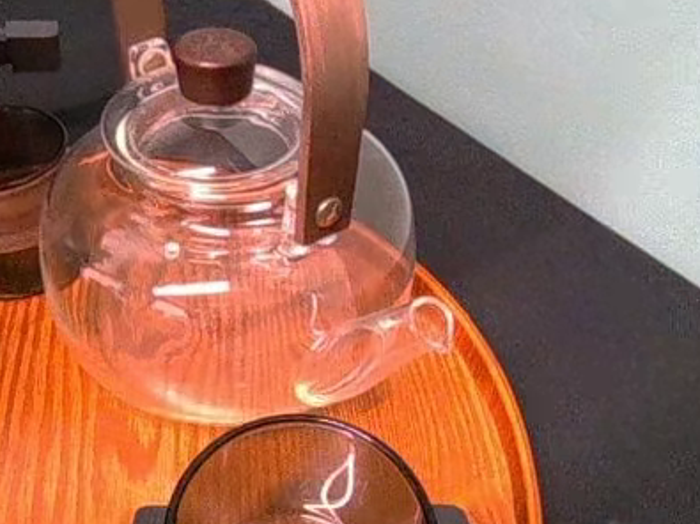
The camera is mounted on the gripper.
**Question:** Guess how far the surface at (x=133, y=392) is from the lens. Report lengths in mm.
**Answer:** 239 mm

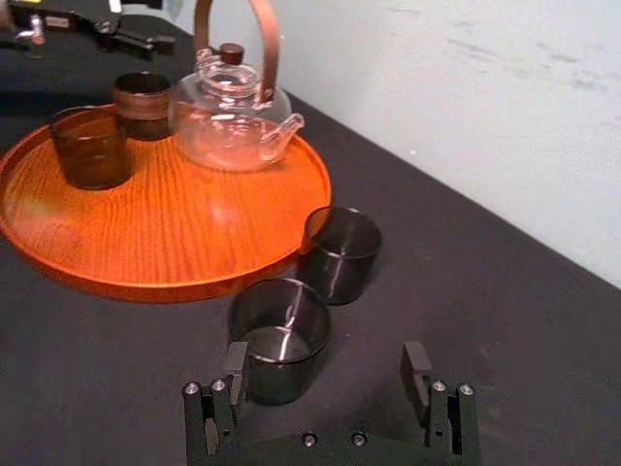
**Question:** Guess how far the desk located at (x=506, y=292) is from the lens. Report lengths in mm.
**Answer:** 368 mm

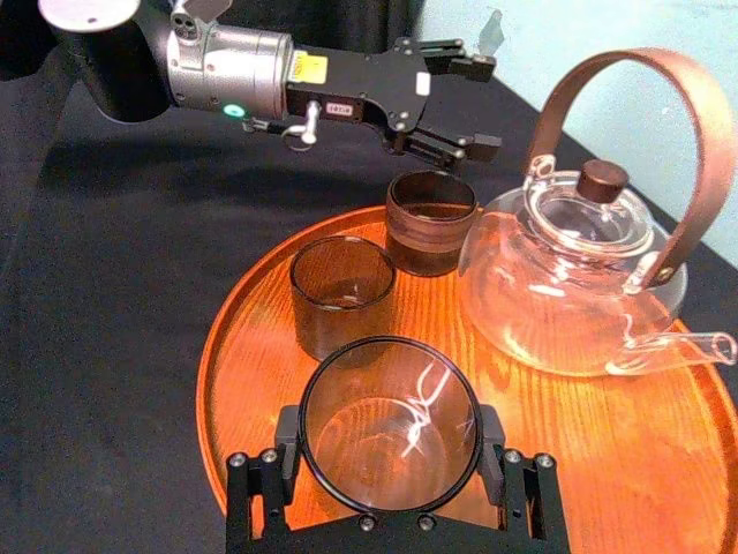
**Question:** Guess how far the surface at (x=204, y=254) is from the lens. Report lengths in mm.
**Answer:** 381 mm

